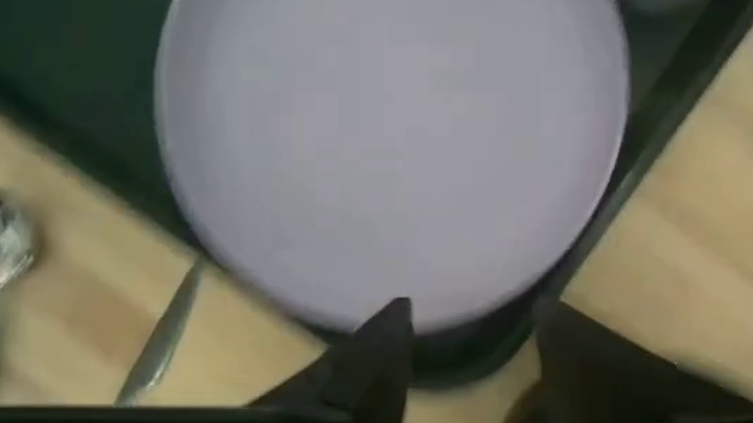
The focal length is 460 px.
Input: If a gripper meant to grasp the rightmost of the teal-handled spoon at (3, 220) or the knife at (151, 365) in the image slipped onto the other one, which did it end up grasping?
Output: the teal-handled spoon
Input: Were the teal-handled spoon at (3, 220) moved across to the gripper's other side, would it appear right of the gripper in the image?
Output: yes
